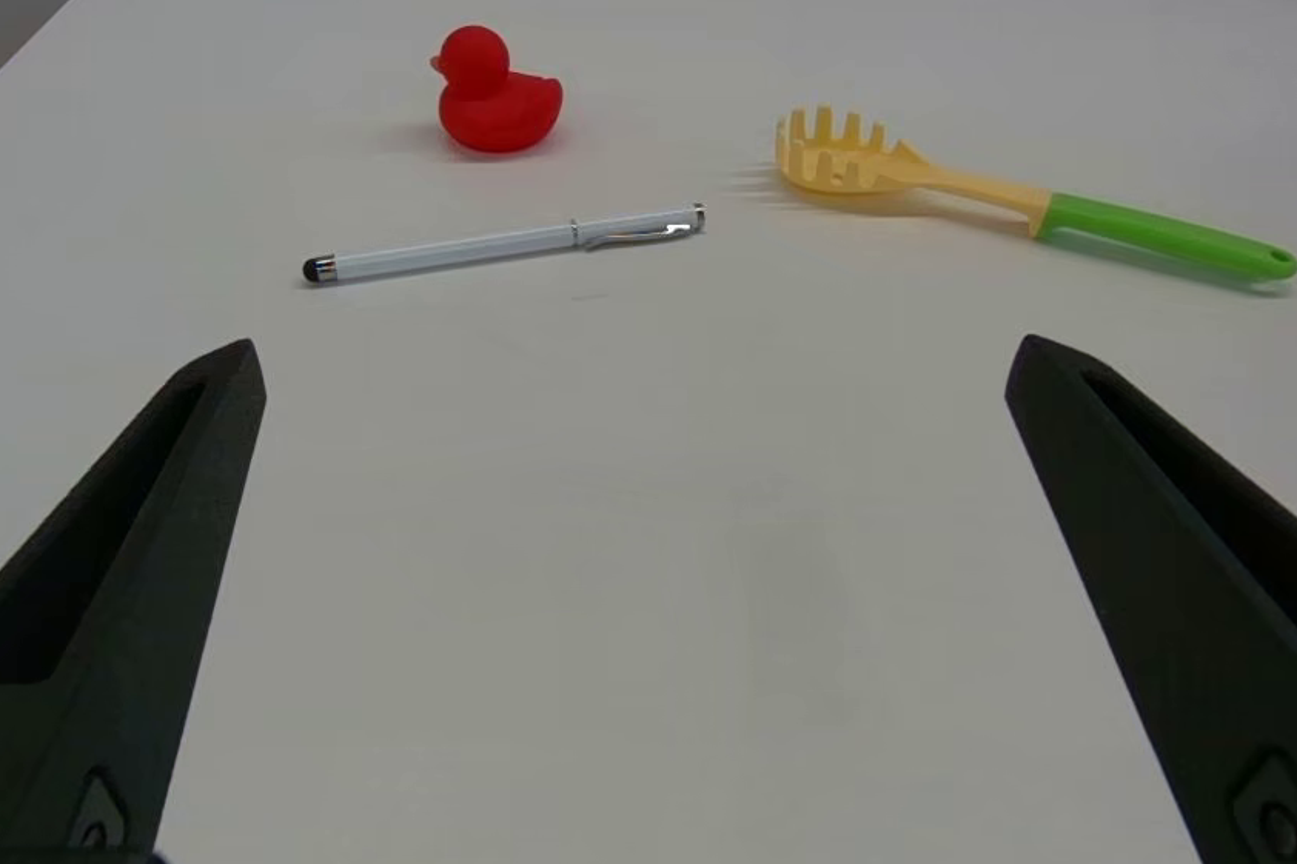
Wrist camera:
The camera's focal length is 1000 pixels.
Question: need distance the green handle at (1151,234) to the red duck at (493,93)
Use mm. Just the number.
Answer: 241

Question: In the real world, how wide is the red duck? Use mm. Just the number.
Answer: 36

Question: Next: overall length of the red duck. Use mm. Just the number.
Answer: 52

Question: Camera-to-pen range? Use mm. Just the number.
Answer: 342

